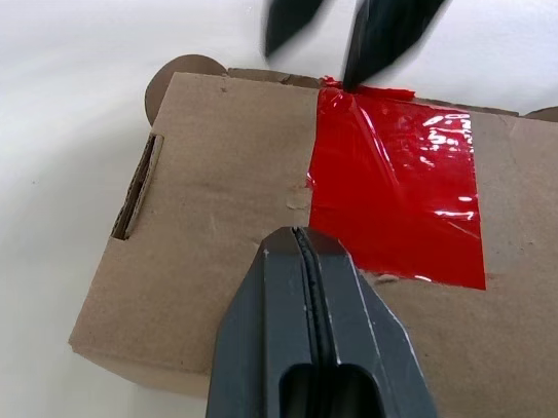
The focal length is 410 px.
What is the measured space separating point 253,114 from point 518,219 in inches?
3.17

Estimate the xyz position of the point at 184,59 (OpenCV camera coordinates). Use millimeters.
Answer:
(-34, -54, 144)

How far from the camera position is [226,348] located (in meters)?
0.06

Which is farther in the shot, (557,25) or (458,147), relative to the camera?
(557,25)

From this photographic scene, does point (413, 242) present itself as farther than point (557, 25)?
No

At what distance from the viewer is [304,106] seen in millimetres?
127

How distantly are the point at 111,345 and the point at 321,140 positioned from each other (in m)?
0.08

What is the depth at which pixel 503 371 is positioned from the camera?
8.7cm

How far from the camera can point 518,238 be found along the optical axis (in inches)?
4.21

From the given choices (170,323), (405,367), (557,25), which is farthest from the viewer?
(557,25)

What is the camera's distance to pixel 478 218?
0.11m

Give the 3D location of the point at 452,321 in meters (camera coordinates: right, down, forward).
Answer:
(0.040, 0.026, 0.093)

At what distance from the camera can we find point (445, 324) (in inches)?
3.65

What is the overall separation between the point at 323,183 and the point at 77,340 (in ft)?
0.24

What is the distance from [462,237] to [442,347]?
0.03 metres

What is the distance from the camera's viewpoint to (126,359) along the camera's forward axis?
0.277 ft

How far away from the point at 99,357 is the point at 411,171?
0.09 metres

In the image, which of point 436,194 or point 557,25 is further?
point 557,25

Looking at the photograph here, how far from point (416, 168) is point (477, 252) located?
1.13 inches

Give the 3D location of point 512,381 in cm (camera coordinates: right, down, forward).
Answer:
(4.9, 3.7, 8.5)

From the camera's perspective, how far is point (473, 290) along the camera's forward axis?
0.10m

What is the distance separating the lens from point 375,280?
99mm

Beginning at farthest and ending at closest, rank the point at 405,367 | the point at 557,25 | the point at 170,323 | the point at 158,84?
the point at 557,25 > the point at 158,84 > the point at 170,323 > the point at 405,367
